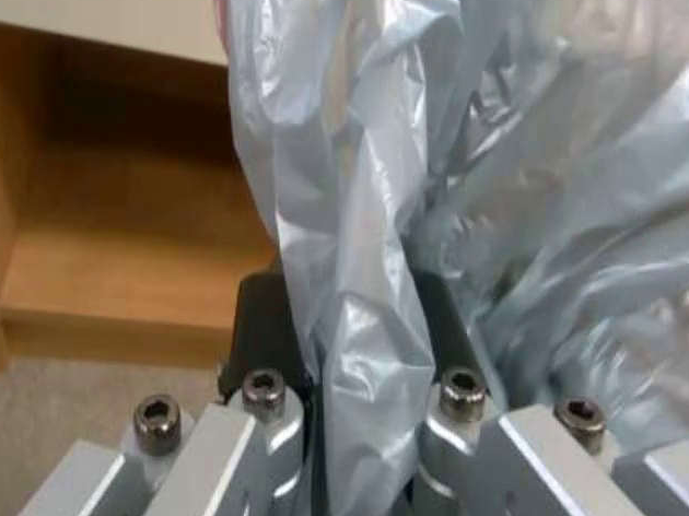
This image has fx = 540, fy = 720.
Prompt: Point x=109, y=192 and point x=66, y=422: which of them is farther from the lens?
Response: point x=109, y=192

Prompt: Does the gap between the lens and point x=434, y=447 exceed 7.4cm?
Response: yes

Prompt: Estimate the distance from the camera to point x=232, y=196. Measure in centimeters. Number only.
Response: 60.0

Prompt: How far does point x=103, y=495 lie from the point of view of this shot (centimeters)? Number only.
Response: 7.3

